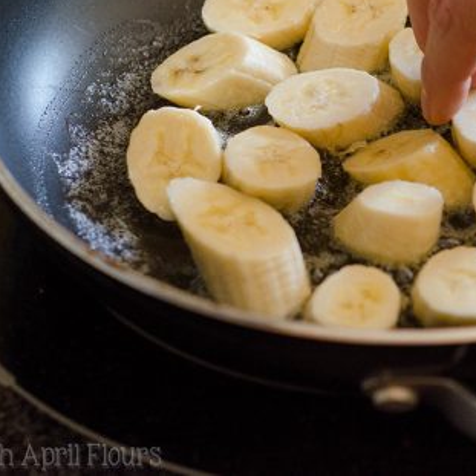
Q1. What distance separates the banana slice near column 221, row 72 from the camera in cm?
A1. 57.0 centimetres

Q2. How far from the camera would you say the pan rim near column 386, row 337 is in cm?
A2. 42.7 centimetres

Q3. Which is further into the scene, pixel column 319, row 348 or pixel column 29, row 89?
A3. pixel column 29, row 89

Q4. What's the distance to pixel column 54, row 133 from the camera position in cm?
A4. 55.9 centimetres

Q5. Estimate how far the banana slice near column 221, row 72 lies from the pan rim near column 386, row 337 in the physical scene. Use cm.
A5. 17.2 centimetres

